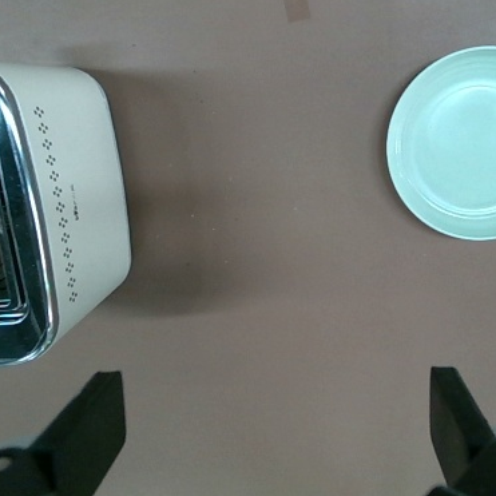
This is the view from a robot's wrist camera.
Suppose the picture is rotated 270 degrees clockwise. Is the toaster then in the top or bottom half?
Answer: Bottom
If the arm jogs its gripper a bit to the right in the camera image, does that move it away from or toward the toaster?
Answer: Away from
